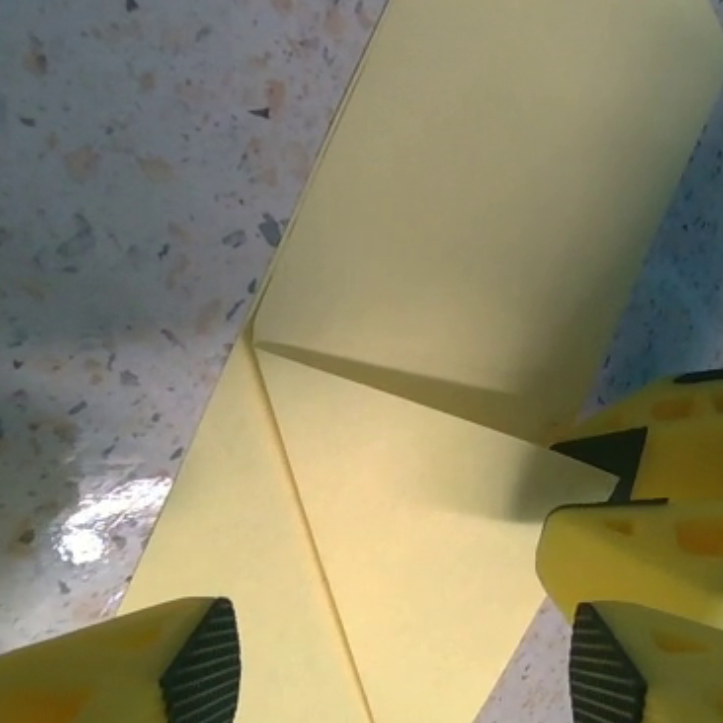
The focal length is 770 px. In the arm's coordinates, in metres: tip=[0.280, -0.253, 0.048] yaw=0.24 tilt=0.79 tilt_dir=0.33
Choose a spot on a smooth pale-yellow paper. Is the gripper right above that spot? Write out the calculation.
Smooth pale-yellow paper: pixel (368, 484)
Going straight down, the gripper lands at: (230, 507)
Gap right in the picture ≈ 0.028 m
Gap up in the picture ≈ -0.008 m, after correcting for the viewing angle (in raw pixels, the point is above the landing spot)
Picture right, in the arm's axes = (cos(yaw), sin(yaw)) = (cos(0.24), sin(0.24)) = (0.971, 0.238)
Picture up, in the arm's axes = (-sin(yaw), cos(yaw)) = (-0.238, 0.971)
Move = gap right · picture right + gap up · picture up = 0.028 · (0.971, 0.238) + (-0.008) · (-0.238, 0.971) = (0.029, -0.001) m
Goal = tip + move = (0.280, -0.253) + (0.029, -0.001) = (0.309, -0.254) m
Length of the move = √(0.029² + (-0.001)²) = 0.029 m
Lined up (within 0.02 m)? 0.029 ≥ 0.02, so no
